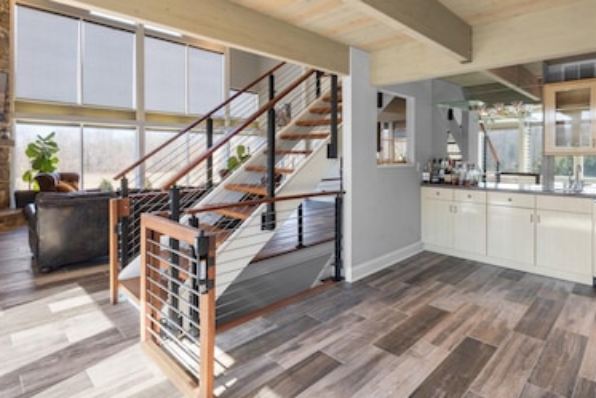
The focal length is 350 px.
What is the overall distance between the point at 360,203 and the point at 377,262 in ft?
2.34

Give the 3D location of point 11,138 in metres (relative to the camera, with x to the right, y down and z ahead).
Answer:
(-5.01, -1.16, 6.92)

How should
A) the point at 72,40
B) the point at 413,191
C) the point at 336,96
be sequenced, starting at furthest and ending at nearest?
the point at 72,40, the point at 413,191, the point at 336,96

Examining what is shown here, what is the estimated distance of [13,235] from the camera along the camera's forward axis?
601 cm

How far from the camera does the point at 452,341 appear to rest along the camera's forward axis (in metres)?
2.44

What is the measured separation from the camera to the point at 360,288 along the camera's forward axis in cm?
346

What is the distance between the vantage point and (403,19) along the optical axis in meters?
2.03

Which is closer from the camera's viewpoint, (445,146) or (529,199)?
(529,199)

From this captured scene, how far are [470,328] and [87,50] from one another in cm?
854

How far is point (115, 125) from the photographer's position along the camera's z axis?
8.02 metres

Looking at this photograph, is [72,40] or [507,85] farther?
[72,40]

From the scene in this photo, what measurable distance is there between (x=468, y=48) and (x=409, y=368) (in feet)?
8.05

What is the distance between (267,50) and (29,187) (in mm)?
6497

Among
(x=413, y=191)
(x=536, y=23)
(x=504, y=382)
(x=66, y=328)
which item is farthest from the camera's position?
(x=413, y=191)

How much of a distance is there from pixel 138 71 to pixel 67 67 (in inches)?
49.5

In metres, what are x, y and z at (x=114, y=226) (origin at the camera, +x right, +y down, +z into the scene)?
(-1.56, 0.20, 3.35)

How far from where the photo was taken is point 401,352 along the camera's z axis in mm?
2346

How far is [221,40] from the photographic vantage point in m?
2.48

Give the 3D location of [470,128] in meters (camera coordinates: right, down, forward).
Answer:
(2.92, -1.19, 5.49)

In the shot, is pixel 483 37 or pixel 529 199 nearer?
pixel 483 37

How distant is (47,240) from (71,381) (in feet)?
7.67

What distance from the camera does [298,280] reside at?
455 centimetres

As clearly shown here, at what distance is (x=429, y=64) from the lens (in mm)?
3076
